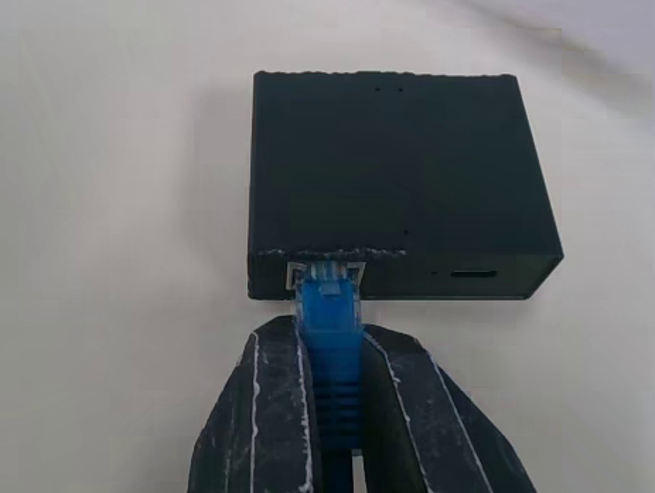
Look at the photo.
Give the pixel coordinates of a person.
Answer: No person in view, so I can't say.
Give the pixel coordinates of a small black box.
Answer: (399, 182)
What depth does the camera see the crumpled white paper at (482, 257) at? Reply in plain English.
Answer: The camera can't see the crumpled white paper from here.
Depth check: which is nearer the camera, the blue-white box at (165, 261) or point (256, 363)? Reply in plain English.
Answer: The camera can't see the blue-white box from here.
